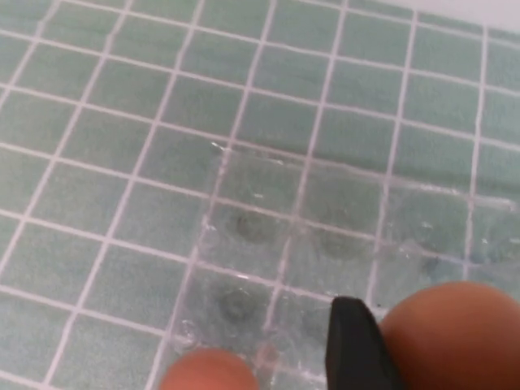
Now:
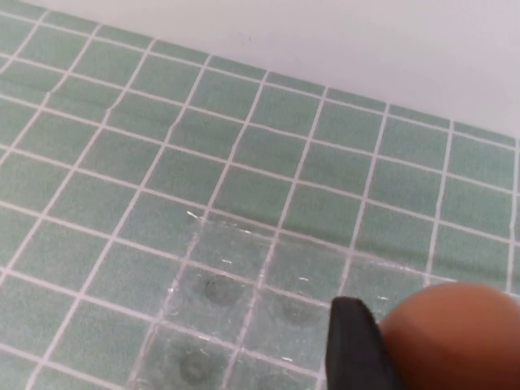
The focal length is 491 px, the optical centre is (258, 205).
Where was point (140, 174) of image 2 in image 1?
[153, 106]
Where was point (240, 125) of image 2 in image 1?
[256, 45]
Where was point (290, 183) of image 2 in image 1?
[316, 107]
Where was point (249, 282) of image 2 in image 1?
[283, 217]
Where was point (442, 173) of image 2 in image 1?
[479, 85]
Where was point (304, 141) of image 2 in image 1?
[327, 59]
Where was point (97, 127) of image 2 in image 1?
[99, 57]
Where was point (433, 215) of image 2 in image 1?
[473, 133]
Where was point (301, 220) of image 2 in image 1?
[333, 147]
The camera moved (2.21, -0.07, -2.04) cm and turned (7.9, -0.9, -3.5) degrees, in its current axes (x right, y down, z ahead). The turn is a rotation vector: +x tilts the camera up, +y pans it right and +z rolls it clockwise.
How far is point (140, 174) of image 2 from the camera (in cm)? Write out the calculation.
Match in image 1: (153, 106)
Lens distortion: small
Corrected for the turn = (153, 106) rotated by (-7.9, 0.9, 3.5) degrees = (167, 169)
Parallax in x = 167 - 140 = 27 px
Pixels from centre = 167 - 258 = -91 px
Depth = (focal length * move right - pixels from centre * move ahead) / parallax = (491 * 2.21 - (-91) * (-2.04)) / 27 = (1085.11 - 185.64) / 27 = 899.47 / 27 = 33.3 cm
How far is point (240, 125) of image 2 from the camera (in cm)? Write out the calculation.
Match in image 1: (256, 45)
Lens distortion: small
Corrected for the turn = (256, 45) rotated by (-7.9, 0.9, 3.5) degrees = (271, 117)
Parallax in x = 271 - 240 = 31 px
Pixels from centre = 271 - 258 = 13 px
Depth = (focal length * move right - pixels from centre * move ahead) / parallax = (491 * 2.21 - 13 * (-2.04)) / 31 = (1085.11 - (-26.52)) / 31 = 1111.63 / 31 = 35.9 cm
